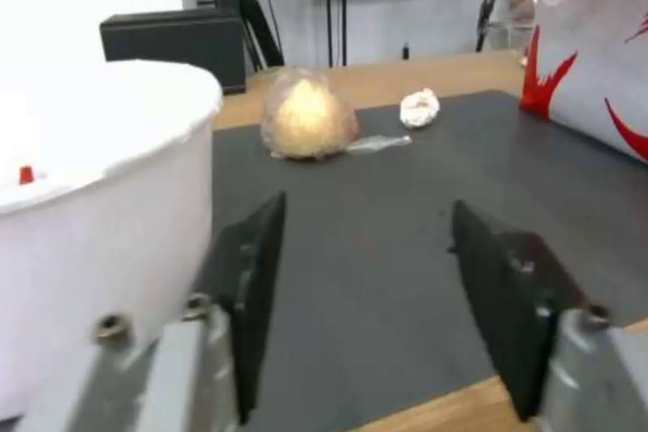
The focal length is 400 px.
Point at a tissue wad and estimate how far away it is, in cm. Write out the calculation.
Pixel: (420, 107)
Endpoints: (400, 118), (438, 100)
Apparent size = √((438 − 400)² + (118 − 100)²) = 42 px
Physical size ≈ 5.2 cm
Distance = focal length × physical size / apparent size = 400 × 5.2 / 42 = 49.5 cm
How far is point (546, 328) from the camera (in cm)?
8.3
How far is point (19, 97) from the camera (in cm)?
30.3
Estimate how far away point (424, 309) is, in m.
0.24
